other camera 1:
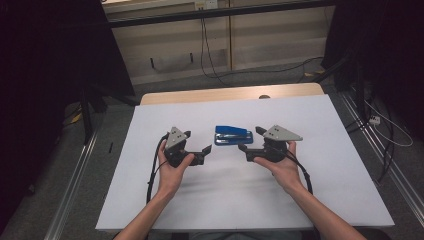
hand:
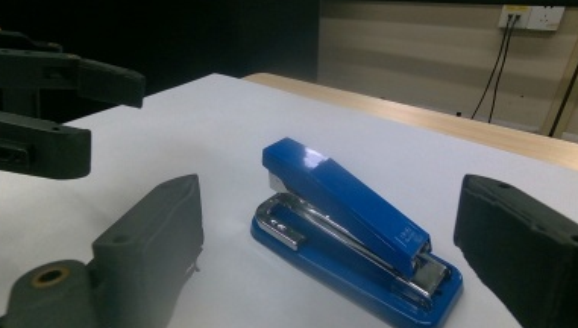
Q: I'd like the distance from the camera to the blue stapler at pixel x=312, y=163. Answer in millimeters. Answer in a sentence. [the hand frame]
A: In camera coordinates, the blue stapler at pixel x=312, y=163 has a depth of 198 mm.
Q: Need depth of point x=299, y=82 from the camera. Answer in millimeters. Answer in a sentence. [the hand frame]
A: Point x=299, y=82 is at a depth of 565 mm.
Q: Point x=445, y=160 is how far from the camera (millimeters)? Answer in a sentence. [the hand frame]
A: Point x=445, y=160 has a depth from the camera of 292 mm.
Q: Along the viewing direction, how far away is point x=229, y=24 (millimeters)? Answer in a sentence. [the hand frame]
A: Looking through the camera, point x=229, y=24 is about 973 mm away.
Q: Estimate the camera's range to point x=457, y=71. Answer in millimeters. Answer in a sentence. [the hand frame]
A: From where the picture was taken, point x=457, y=71 is about 1279 mm away.
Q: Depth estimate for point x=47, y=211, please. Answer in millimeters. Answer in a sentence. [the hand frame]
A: Judging by eye, point x=47, y=211 is 273 mm from the camera.
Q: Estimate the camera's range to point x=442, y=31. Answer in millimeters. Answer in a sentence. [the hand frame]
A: The range from the camera to point x=442, y=31 is 1257 mm.
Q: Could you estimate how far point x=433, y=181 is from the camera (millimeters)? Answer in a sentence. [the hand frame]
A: In camera coordinates, point x=433, y=181 has a depth of 266 mm.
